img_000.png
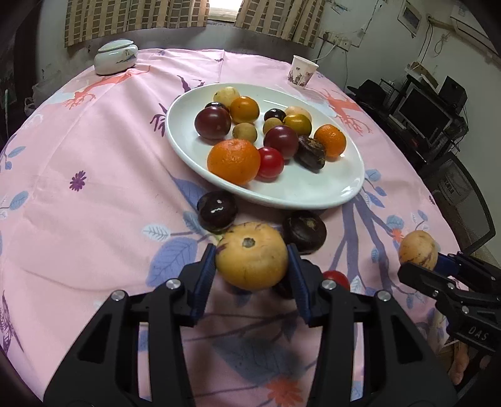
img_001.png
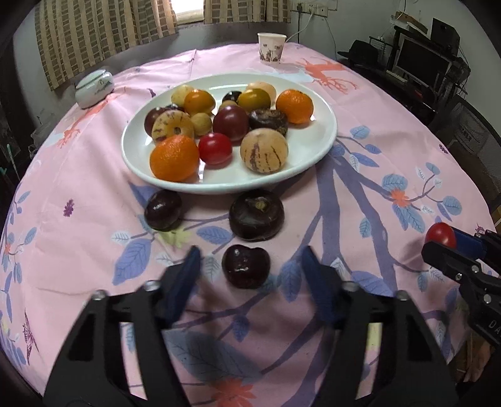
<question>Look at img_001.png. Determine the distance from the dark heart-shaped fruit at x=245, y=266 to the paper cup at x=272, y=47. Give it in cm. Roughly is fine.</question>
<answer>Approximately 48cm.</answer>
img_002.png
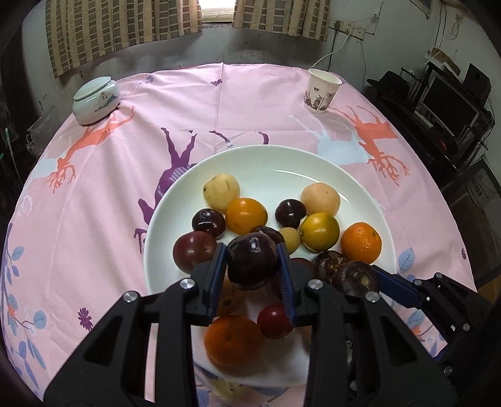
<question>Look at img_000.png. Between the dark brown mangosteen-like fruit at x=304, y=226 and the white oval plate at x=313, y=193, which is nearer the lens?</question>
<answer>That's the dark brown mangosteen-like fruit.</answer>
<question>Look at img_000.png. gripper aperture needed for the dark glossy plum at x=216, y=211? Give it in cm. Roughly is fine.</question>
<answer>My estimate is 3cm.</answer>
